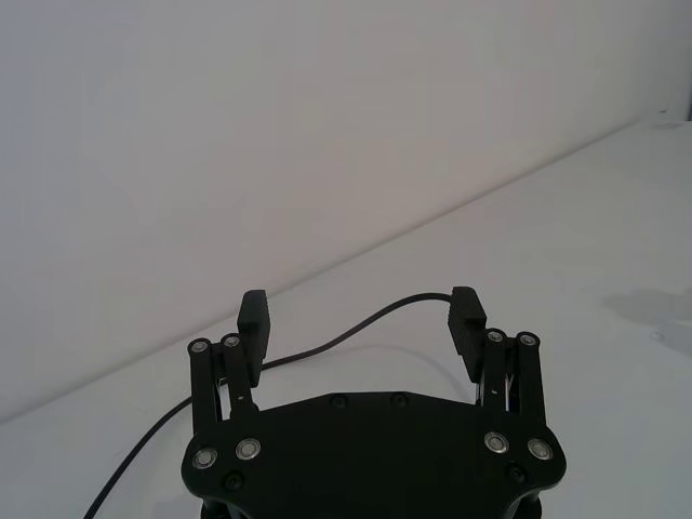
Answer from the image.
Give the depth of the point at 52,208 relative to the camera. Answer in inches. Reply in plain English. The point at 52,208 sits 12.8 in from the camera.
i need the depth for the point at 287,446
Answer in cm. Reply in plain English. The distance from the camera to the point at 287,446 is 10.9 cm.
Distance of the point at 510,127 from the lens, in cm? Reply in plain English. In this image, the depth of the point at 510,127 is roughly 56.7 cm.
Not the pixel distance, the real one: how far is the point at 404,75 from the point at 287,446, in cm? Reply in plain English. The real-world distance between the point at 404,75 and the point at 287,446 is approximately 42.8 cm.
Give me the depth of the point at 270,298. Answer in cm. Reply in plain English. The point at 270,298 sits 46.2 cm from the camera.
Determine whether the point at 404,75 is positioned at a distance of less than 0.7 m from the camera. Yes
